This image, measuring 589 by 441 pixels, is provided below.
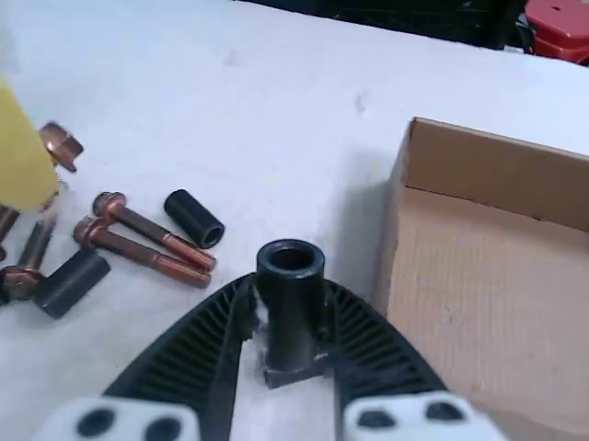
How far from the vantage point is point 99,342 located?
0.195 metres

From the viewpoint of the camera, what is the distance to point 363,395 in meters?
0.082

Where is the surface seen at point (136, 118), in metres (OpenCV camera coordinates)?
(-0.117, -0.072, 0.294)

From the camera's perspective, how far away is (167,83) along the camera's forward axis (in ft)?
1.059

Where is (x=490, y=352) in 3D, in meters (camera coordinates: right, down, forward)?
(0.092, 0.065, 0.205)

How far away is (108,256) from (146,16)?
26.7 centimetres

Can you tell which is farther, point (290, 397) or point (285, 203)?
point (285, 203)

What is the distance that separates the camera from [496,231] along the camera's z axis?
252 millimetres

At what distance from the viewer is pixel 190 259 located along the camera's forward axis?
218mm

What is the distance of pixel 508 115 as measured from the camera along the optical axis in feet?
1.094

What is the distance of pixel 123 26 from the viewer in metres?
0.370

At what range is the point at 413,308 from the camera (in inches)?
8.52

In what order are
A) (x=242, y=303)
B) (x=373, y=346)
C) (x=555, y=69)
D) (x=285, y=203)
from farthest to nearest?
(x=555, y=69) > (x=285, y=203) > (x=242, y=303) > (x=373, y=346)

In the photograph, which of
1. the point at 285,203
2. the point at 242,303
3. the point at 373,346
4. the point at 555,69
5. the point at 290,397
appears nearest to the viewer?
the point at 373,346

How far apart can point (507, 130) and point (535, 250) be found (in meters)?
0.115

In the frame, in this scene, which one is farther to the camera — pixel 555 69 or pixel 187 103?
pixel 555 69

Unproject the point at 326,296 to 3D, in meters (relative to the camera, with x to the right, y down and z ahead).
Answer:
(0.007, 0.023, 0.127)

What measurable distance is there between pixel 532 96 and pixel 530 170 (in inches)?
6.10

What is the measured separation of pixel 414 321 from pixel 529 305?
6.6 centimetres

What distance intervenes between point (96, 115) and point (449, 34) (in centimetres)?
60.3

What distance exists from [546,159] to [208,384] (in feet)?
0.720

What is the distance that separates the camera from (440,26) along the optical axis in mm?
675

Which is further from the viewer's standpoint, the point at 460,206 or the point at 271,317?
the point at 460,206
